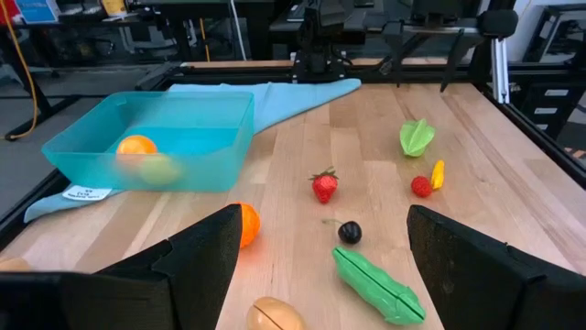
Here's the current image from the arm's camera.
Query: open gripper how much for the strawberry at (324, 184)?
a) 32mm b) 13mm c) 20mm
Result: a) 32mm
Query: farther from camera: the orange ball at (251, 219) or the pea pod at (387, 294)?
a) the orange ball b) the pea pod
Result: a) the orange ball
Query: Q: distance between the pea pod at (387, 294) and the strawberry at (324, 184)?
a) 264mm b) 152mm c) 51mm d) 88mm
Result: b) 152mm
Query: What's the camera's distance to the strawberry at (324, 184)?
a) 739mm b) 367mm
Result: b) 367mm
Query: How far off is the orange ball at (251, 219) from the tan potato at (273, 315)?
a) 57mm b) 208mm c) 396mm d) 109mm
Result: d) 109mm
